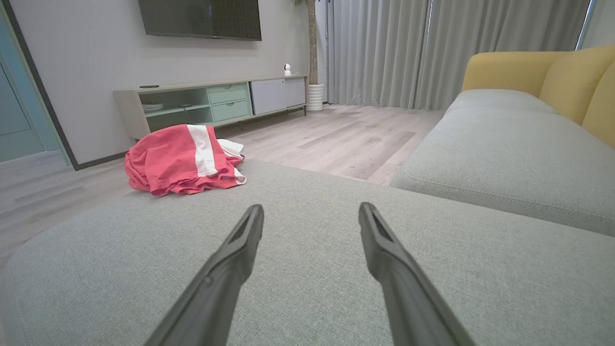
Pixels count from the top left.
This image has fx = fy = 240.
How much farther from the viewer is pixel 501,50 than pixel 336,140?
About 0.57 m further away.

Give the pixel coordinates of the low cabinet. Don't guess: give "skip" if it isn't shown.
211,103

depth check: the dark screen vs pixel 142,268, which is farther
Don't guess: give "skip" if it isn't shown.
My answer is the dark screen.

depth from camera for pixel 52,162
It's about 1.89 m away.

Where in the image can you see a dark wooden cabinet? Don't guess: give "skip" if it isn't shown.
skip

